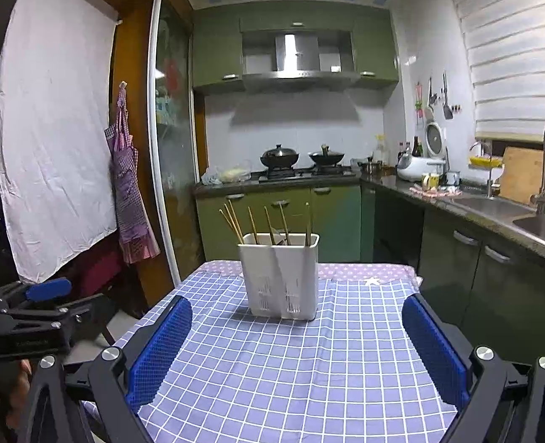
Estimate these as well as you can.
With the holder seen at [281, 276] as zero, what's the depth of the spot at pixel [247, 159]? Give it in inches.
75.1 in
depth from camera for the spot at pixel [356, 196]
Give it in inches.
75.7 in
Is distance camera to the spot at pixel [347, 228] smaller than 200 in?
Yes
From where this photo was taken, how far away is the spot at pixel [93, 328]? Give it in inches.
57.5 in
Depth reading at the spot at pixel [240, 426]? Give it in inches.
10.1 in
how far away is the spot at pixel [335, 320] from the camera in this shot
Give it in inches.
18.2 in
Using depth, how far is the holder seen at [281, 276] from the spot at pixel [356, 196]? Give it in inches.
63.8 in
